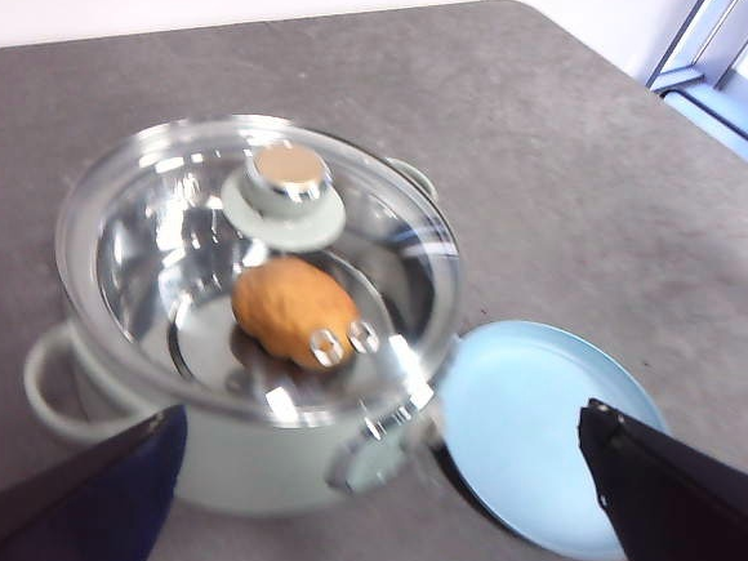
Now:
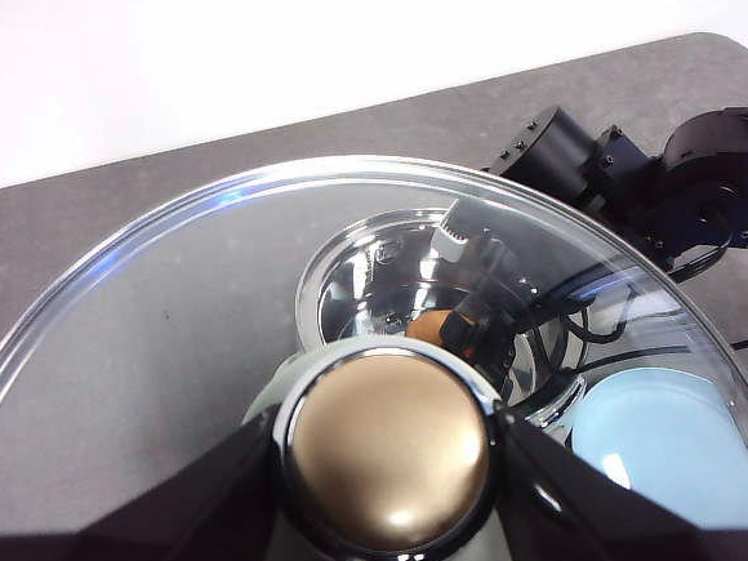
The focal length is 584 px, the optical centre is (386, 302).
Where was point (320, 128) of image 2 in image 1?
[95, 50]
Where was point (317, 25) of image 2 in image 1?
out of view
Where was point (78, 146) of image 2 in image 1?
out of view
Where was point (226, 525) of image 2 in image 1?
on the gripper
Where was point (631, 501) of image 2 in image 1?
on the gripper
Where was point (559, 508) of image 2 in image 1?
on the gripper
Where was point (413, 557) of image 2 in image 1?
moved
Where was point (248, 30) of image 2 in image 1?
out of view
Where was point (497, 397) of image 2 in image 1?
moved
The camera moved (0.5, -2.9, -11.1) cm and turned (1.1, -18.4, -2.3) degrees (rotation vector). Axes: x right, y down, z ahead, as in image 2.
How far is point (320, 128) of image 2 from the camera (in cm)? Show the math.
Match in image 1: (95, 50)
Lens distortion: small
Corrected for the turn = (95, 50) rotated by (-1.1, 18.4, 2.3) degrees = (313, 79)
Disparity in y = 79 − 128 = -49 px
Pixels from centre = 79 − 302 = -223 px
Depth = (focal length × move down − pixels from centre × move ahead) / disparity = (584 × (-2.9) − (-223) × (-11.1)) / (-49) = (-1693.6 − 2475.3) / (-49) = -4168.9 / (-49) = 85.1 cm
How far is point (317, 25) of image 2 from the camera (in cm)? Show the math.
Match in image 1: out of view, so can't triangulate
Depth ≈ 77.8 cm
